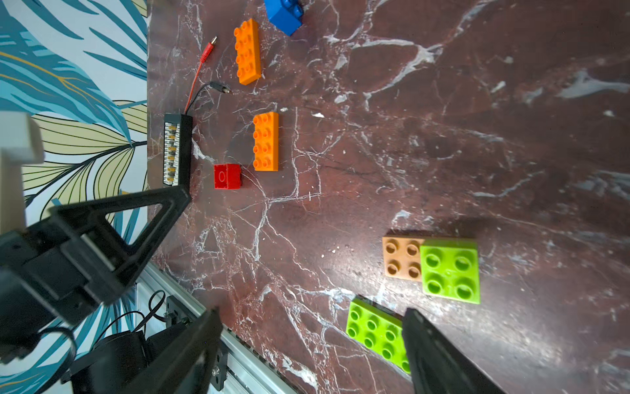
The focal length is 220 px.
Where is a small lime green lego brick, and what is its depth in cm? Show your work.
Pixel: (372, 327)
Edges: (372, 350), (393, 317)
Span in the image = √((393 - 372)² + (350 - 317)²) = 39 px
Real span ≈ 3.4 cm
Distance = focal length × real span / span in the image = 220 × 3.4 / 39 = 19.2 cm
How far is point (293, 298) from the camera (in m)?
0.264
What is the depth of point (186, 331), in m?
0.078
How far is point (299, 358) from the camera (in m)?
0.262
